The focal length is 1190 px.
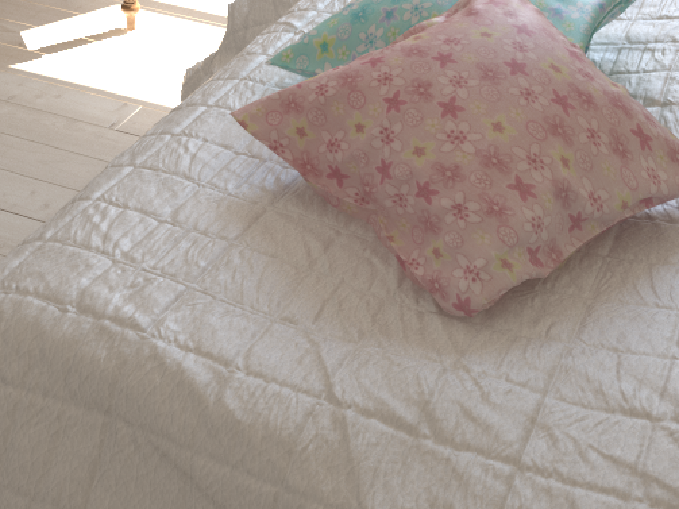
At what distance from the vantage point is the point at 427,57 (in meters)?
1.19

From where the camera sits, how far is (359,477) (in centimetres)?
94

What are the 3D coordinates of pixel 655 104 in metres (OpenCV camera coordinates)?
(0.38, -0.18, 1.43)

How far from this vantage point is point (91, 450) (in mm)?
1008

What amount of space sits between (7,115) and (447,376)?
1561mm

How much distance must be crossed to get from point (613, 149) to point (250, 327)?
0.40m

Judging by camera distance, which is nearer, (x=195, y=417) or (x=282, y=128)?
(x=195, y=417)

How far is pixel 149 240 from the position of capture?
114 cm

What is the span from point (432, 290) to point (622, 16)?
0.73 meters

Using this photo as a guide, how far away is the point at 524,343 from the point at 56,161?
1357 millimetres

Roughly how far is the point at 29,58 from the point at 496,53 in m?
1.60

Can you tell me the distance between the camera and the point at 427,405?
0.98m

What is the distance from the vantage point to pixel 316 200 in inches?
48.5

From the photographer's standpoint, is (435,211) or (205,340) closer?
(205,340)

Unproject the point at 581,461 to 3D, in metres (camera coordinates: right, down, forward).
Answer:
(0.18, 0.15, 0.94)

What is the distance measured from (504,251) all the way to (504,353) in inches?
3.6

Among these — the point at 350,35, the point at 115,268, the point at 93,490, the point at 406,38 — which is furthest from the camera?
the point at 350,35

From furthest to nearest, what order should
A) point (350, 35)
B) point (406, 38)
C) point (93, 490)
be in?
point (350, 35) → point (406, 38) → point (93, 490)

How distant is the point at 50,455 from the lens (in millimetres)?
1013

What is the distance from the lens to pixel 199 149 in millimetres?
1295

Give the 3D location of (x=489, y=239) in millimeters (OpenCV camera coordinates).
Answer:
(133, -14, 1077)

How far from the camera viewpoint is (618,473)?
3.03 ft
